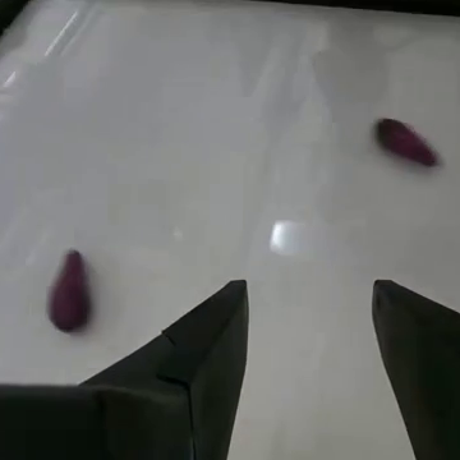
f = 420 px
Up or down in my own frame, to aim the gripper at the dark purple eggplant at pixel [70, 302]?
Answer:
down
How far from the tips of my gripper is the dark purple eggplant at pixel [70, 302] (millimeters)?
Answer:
212mm
